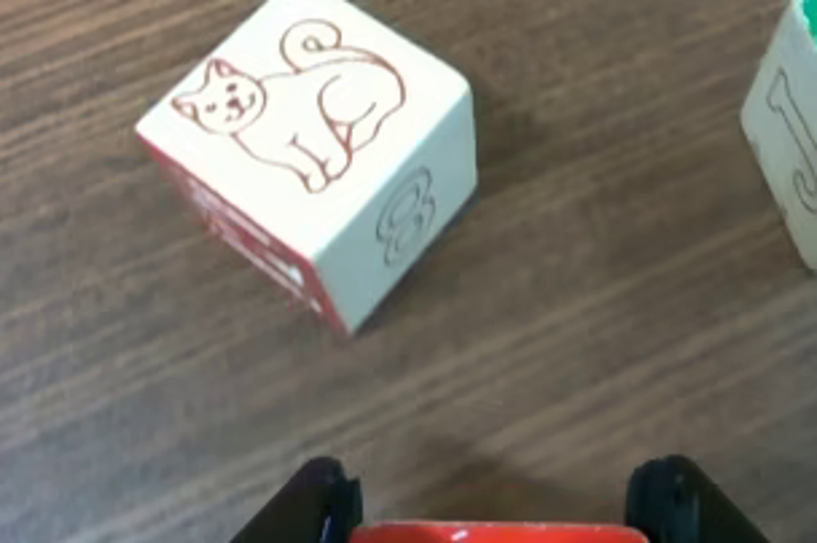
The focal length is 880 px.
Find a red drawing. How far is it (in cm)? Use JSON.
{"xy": [302, 116], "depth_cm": 10.8}
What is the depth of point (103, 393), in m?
0.127
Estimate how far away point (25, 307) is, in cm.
13.3
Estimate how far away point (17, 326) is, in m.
0.131
